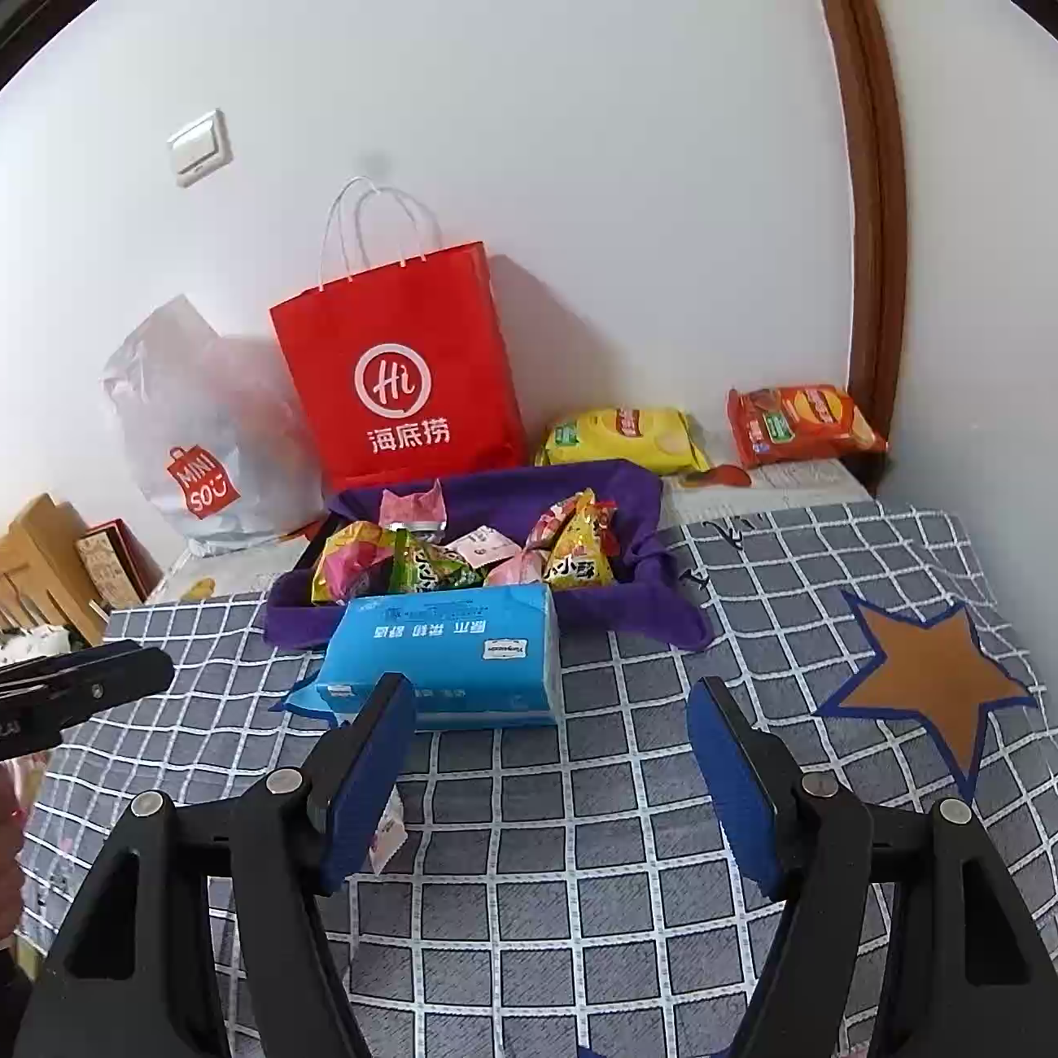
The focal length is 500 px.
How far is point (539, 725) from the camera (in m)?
0.313
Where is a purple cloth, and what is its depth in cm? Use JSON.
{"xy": [507, 501], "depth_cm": 53.0}
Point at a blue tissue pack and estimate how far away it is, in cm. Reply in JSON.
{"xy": [475, 652], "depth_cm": 29.9}
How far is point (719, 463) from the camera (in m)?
0.557
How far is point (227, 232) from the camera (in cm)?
42.6
